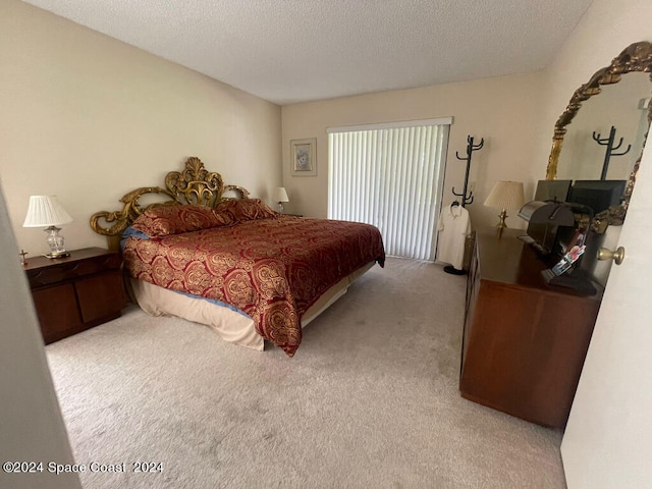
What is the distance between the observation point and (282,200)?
14.7 ft

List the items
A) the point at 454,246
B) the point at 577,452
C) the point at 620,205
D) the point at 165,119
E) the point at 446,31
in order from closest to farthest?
the point at 577,452, the point at 620,205, the point at 446,31, the point at 165,119, the point at 454,246

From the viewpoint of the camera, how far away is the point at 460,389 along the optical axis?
59.0 inches

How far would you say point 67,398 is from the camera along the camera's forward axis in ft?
4.97

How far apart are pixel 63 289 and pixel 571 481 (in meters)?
3.19

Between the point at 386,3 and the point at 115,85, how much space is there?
255cm

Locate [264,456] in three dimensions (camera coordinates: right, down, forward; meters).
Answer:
(-0.28, 0.98, 1.22)

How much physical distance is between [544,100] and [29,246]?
16.8 ft

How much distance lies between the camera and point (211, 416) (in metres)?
1.42

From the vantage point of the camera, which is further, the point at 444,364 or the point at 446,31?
the point at 446,31

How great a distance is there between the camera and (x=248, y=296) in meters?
1.85

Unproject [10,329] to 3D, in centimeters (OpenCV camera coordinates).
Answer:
(-51, 14, 42)

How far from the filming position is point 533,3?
6.34ft

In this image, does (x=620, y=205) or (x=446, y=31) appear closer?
(x=620, y=205)

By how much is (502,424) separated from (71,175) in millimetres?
3622

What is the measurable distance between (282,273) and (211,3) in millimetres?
2062

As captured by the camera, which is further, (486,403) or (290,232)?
(290,232)

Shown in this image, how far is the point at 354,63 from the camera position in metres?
2.91

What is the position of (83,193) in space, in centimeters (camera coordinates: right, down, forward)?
(-221, -47, 240)

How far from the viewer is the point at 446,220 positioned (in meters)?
3.65

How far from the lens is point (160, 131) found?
2945mm

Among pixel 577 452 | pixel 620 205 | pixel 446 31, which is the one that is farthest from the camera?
pixel 446 31

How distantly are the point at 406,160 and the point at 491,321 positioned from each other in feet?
10.1
